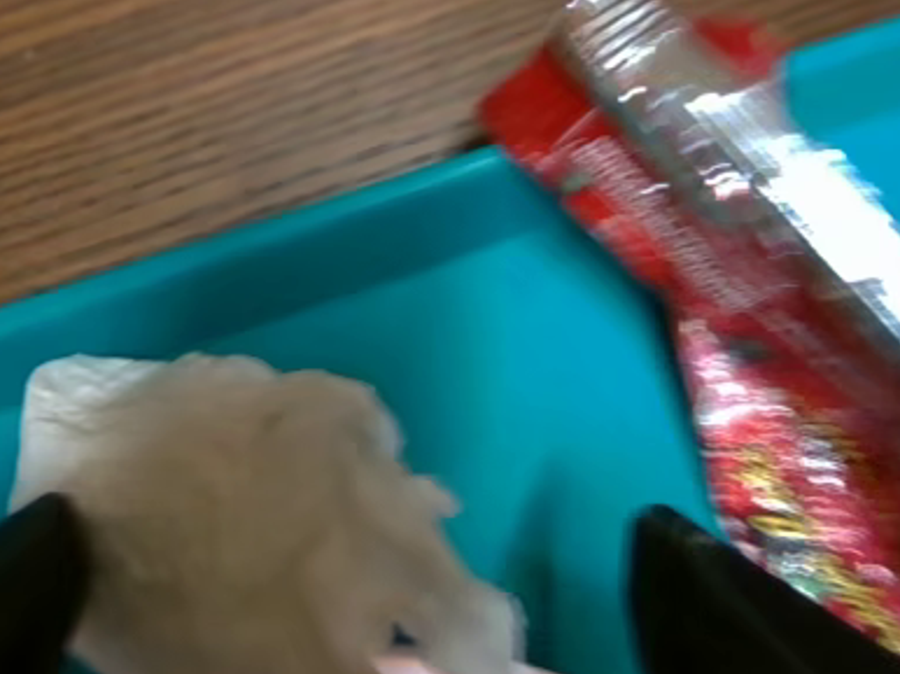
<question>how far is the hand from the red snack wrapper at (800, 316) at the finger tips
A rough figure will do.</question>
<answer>Approximately 0.07 m.</answer>
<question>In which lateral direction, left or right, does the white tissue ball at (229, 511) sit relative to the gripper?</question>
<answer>Left, no doubt.</answer>
